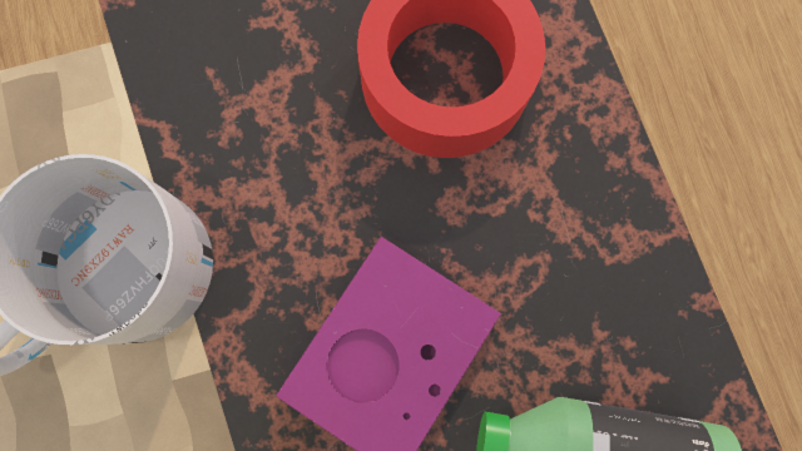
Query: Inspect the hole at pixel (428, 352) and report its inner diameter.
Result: ~9 mm.
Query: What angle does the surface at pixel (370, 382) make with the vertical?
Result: ~90°.
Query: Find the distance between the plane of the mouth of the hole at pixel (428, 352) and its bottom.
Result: ~14 mm.
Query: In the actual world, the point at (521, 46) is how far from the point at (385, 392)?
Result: ~219 mm.
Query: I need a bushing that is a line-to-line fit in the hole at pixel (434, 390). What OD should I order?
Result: ~7 mm.
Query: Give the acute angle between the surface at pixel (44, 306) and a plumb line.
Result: ~1°.
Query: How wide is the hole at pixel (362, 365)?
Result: ~42 mm.
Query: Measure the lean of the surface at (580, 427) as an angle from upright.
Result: ~55°.
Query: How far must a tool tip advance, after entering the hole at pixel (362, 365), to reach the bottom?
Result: ~5 mm.
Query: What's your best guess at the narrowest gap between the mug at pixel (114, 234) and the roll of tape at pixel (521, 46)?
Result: ~128 mm.
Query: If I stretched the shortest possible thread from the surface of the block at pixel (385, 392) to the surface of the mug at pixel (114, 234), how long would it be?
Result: ~73 mm.
